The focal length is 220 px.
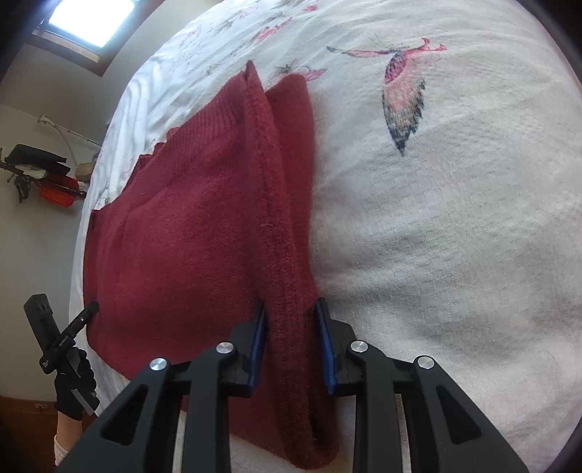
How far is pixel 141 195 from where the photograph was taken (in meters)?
0.23

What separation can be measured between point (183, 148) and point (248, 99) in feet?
0.34

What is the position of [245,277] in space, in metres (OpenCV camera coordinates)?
(-0.026, 0.016, 0.123)

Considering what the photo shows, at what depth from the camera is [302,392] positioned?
0.306 feet

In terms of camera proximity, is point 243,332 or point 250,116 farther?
point 250,116

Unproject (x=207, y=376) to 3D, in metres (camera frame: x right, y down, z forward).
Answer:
(-0.028, 0.043, 0.062)

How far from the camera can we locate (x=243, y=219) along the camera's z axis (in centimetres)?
12.8

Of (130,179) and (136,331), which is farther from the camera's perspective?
(130,179)

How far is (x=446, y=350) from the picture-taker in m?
0.07

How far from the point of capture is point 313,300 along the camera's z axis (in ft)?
0.36

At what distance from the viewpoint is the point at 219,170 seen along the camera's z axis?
15.3cm

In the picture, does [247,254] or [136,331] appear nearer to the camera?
[247,254]

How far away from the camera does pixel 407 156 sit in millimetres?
96

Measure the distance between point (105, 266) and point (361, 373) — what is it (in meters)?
0.35

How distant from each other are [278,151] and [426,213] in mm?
85

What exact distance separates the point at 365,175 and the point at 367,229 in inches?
1.15

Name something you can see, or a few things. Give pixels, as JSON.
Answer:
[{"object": "wall shelf", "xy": [44, 175]}]

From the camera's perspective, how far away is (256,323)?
9.6 cm
